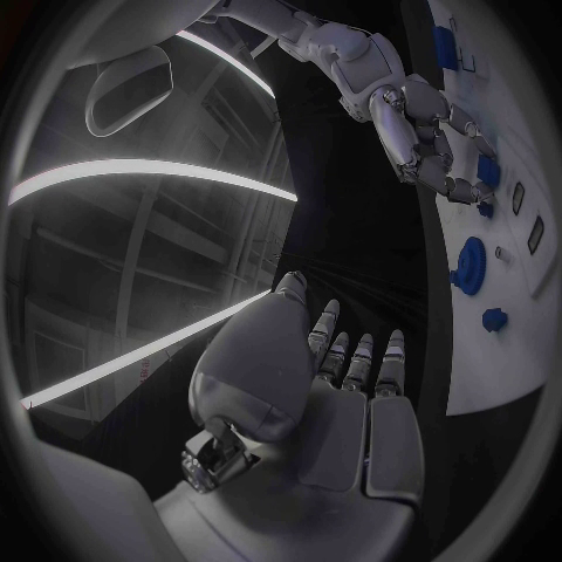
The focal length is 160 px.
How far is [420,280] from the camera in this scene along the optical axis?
0.809 m

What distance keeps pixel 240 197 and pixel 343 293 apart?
2542 millimetres

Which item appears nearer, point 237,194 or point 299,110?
point 299,110

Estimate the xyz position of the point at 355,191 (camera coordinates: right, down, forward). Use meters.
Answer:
(0.586, -0.590, 1.139)

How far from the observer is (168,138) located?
156.4cm

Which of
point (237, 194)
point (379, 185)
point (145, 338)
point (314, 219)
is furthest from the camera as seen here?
point (237, 194)

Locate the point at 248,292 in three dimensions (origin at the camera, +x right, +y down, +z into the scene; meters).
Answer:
(-0.595, 0.142, 2.689)

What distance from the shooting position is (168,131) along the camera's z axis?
152.9 cm

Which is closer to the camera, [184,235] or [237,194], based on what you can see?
[184,235]

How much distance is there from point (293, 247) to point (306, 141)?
82.7 cm

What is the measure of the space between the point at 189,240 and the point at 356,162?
7.002ft

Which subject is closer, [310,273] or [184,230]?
[310,273]

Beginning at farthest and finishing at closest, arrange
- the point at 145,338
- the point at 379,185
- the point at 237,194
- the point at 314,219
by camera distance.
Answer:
the point at 237,194 > the point at 145,338 > the point at 314,219 > the point at 379,185

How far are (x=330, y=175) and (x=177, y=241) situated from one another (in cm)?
197.8

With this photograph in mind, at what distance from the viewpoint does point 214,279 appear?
265.2cm

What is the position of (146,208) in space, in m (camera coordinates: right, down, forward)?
(-1.699, -0.727, 1.472)

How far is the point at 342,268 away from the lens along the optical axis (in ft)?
3.819

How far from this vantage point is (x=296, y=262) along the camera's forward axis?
142.4 centimetres

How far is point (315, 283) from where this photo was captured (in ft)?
3.926

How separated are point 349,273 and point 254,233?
197.2 cm

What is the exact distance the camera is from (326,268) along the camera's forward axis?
1.232m

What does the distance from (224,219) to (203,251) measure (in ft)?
2.380

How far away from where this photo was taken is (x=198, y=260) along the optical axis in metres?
2.371
